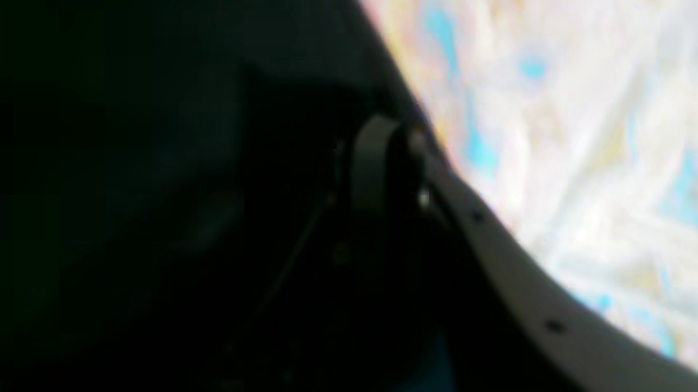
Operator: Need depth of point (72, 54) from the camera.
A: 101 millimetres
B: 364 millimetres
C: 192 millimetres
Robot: A
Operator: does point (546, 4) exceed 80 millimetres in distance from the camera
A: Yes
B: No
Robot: A
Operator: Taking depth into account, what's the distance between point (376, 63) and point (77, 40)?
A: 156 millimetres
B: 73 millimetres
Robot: B
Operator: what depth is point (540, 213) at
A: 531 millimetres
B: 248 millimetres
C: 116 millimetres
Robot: C
